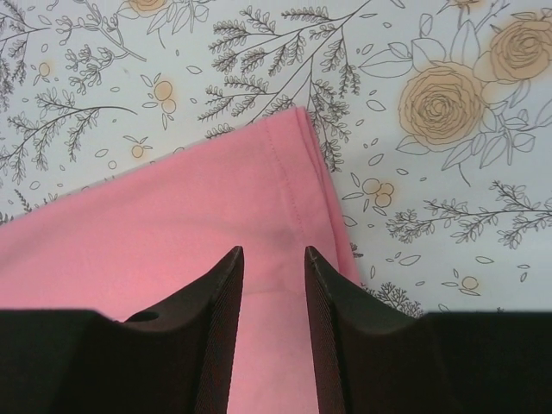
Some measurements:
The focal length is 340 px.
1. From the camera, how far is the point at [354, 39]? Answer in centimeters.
17.2 cm
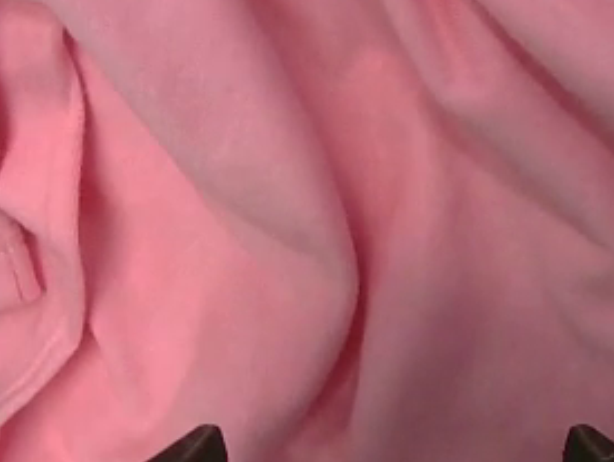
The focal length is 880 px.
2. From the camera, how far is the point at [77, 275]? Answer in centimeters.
18.3 cm
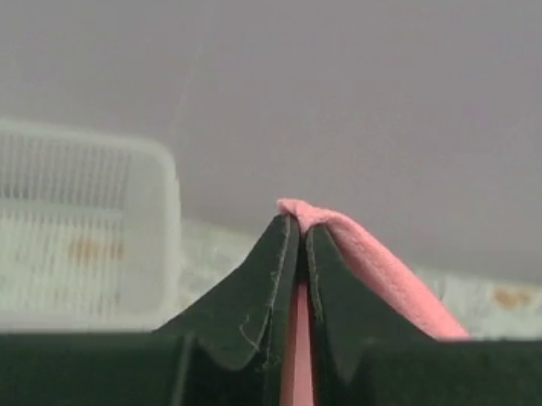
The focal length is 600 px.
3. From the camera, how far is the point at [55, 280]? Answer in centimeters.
70.6 cm
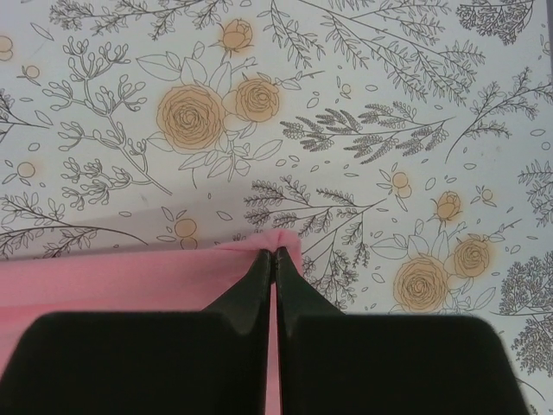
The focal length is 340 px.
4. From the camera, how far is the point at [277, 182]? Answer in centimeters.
20.8 cm
